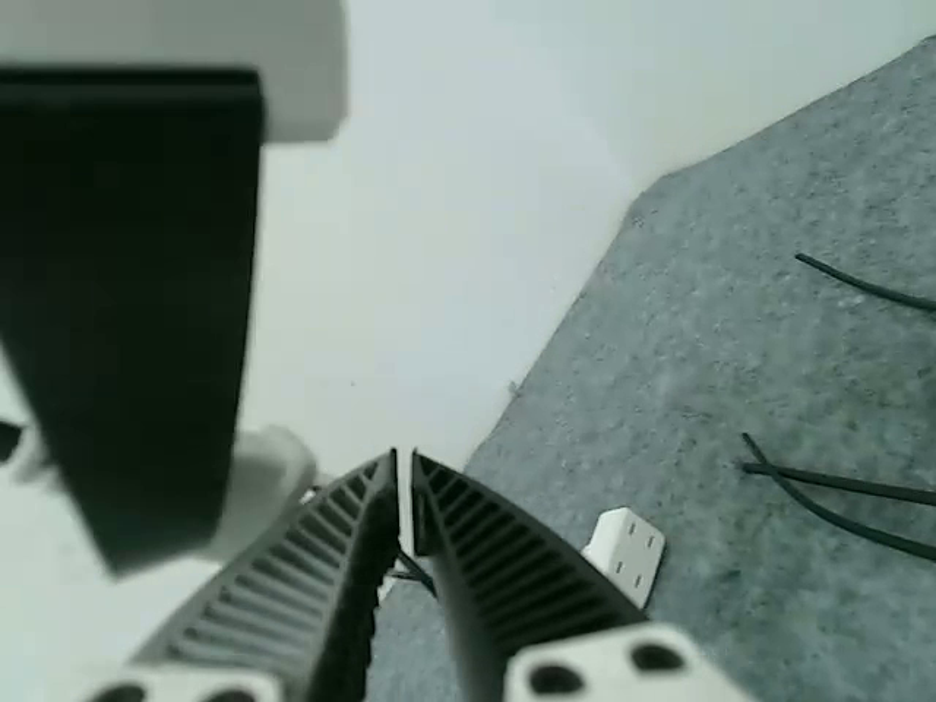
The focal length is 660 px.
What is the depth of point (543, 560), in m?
0.09
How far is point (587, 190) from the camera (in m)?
0.73
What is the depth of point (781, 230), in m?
0.48
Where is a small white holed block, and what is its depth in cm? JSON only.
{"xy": [626, 547], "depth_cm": 32.2}
